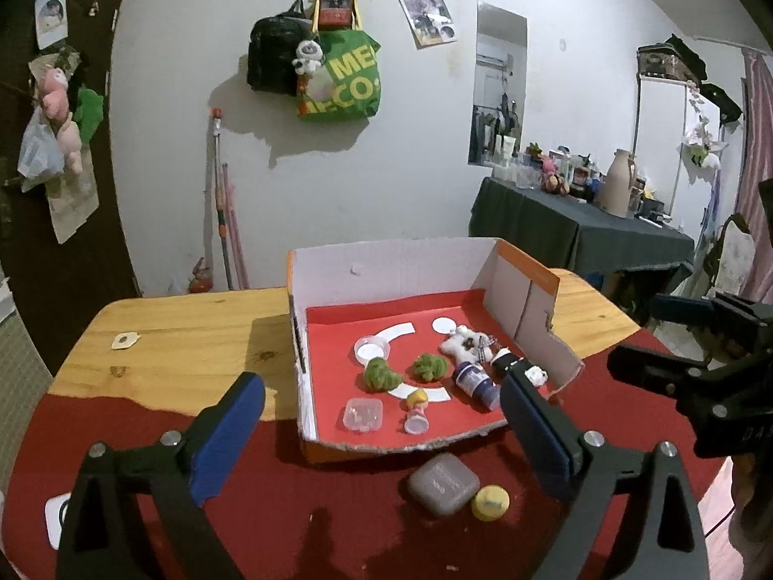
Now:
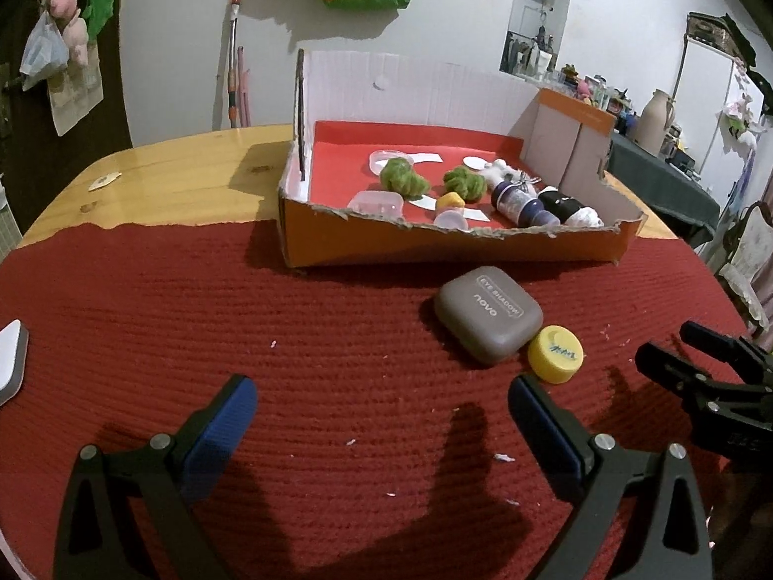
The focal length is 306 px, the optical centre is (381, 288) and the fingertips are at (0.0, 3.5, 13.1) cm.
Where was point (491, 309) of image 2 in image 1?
[442, 488]
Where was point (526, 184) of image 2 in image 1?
[483, 350]
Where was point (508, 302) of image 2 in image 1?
[453, 480]
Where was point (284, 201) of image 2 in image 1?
[305, 441]
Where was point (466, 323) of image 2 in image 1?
[426, 499]
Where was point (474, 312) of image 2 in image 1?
[431, 491]
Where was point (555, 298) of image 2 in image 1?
[498, 456]
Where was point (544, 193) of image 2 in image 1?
[497, 359]
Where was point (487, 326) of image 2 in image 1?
[439, 499]
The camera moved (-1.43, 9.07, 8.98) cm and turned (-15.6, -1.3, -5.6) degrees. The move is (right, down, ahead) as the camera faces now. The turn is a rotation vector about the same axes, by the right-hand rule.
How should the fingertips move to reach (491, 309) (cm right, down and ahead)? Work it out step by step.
Same point in image 1: (442, 488)
Lens distortion: too large to triangulate
Estimated depth ≈ 14.2 cm
Right of the camera ≈ 5.4 cm
Down from the camera ≈ 1.0 cm
From the fingertips = (right, down, depth) - fingertips = (5.4, 1.0, 14.2) - (0.0, 3.5, 13.1) = (5.4, -2.5, 1.1) cm
Would closing now pinch that exact spot? no
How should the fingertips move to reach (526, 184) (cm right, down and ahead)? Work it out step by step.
Same point in image 1: (483, 350)
Lens distortion: too large to triangulate
Estimated depth ≈ 26.2 cm
Right of the camera ≈ 14.1 cm
Down from the camera ≈ -10.1 cm
From the fingertips = (right, down, depth) - fingertips = (14.1, -10.1, 26.2) - (0.0, 3.5, 13.1) = (14.1, -13.6, 13.1) cm
Would closing now pinch that exact spot? no
